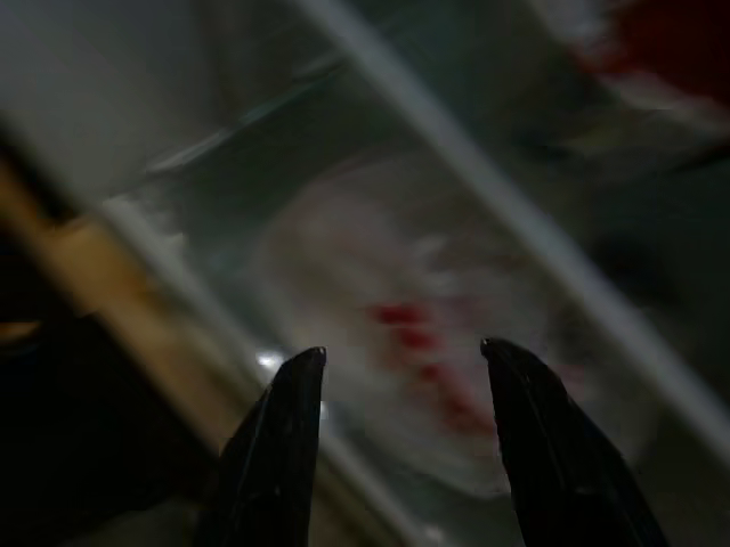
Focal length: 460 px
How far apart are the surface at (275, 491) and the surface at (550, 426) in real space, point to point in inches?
Going straight from the surface at (275, 491) to the surface at (550, 426) covers 1.8 inches.

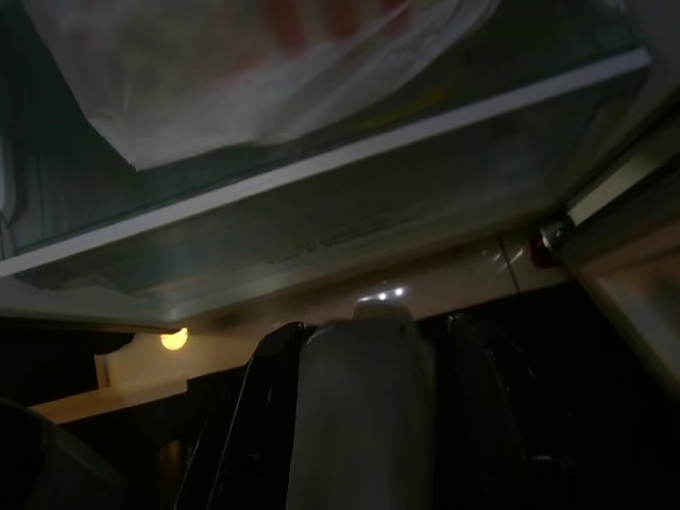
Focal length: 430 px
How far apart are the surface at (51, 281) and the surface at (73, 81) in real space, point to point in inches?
Going straight from the surface at (51, 281) to the surface at (73, 81) covers 5.4 inches.

